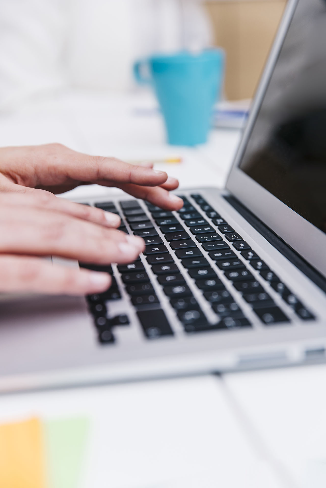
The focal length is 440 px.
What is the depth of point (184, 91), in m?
0.817
